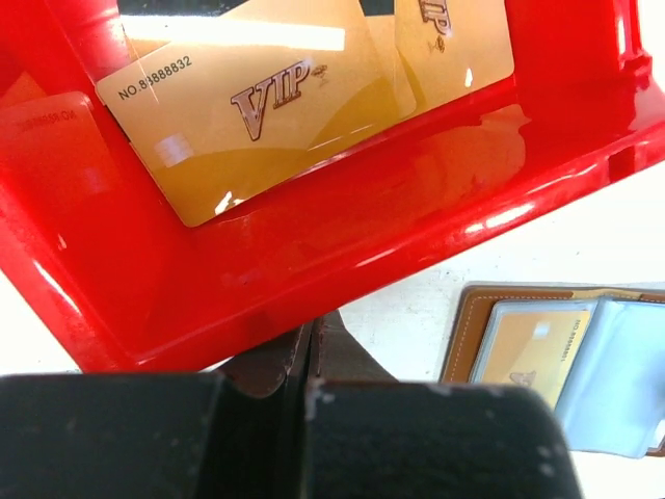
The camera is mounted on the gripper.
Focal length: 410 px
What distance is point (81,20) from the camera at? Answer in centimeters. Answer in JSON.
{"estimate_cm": 11.9}
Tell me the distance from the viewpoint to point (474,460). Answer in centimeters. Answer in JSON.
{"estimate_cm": 3.0}
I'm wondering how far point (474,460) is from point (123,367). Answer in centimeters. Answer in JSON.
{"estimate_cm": 7.9}
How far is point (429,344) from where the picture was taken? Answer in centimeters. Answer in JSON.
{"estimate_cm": 19.8}
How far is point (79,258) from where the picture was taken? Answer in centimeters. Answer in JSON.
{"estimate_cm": 8.8}
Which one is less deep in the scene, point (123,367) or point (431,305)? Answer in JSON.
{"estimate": "point (123,367)"}
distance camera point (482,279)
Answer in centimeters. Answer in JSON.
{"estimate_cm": 19.1}
